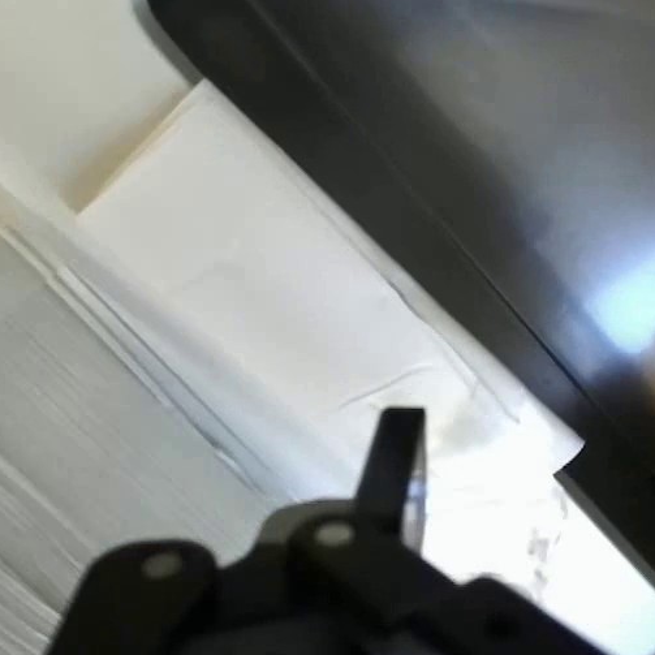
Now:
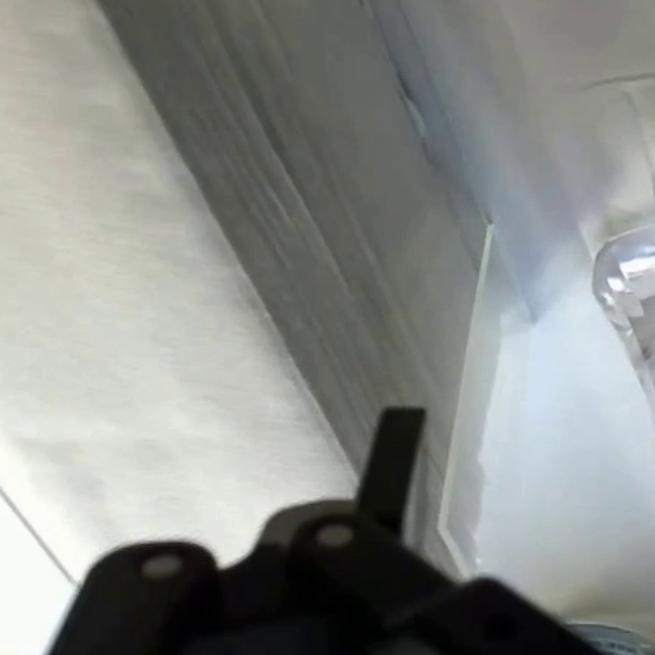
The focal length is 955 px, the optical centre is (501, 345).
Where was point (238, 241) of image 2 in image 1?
out of view
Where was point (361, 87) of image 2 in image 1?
[156, 477]
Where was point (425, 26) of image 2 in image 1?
[212, 398]
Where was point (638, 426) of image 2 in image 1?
hidden
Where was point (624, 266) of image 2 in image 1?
hidden
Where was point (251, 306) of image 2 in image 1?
out of view
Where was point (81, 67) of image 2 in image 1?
out of view
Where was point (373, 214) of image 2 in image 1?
hidden
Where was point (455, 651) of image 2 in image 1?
on the gripper
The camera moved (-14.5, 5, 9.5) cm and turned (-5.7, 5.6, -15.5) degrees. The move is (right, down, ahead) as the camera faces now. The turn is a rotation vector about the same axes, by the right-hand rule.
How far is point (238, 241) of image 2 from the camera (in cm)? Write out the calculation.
Same point in image 1: out of view, so can't triangulate
Depth by eye ≈ 18.8 cm
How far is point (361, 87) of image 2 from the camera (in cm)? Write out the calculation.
Same point in image 1: (156, 477)
Lens distortion: small
Without the rotation = (156, 477) rotated by (5.7, -5.6, 15.5) degrees = (38, 273)
Shift in x = 38 - 361 = -323 px
Pixels from centre = 38 - 501 = -463 px
Depth = (focal length * move right - pixels from centre * move ahead) / shift = (955 * (-14.5) - (-463) * 9.5) / (-323) = (-13847.5 - (-4398.5)) / (-323) = -9449 / (-323) = 29.3 cm
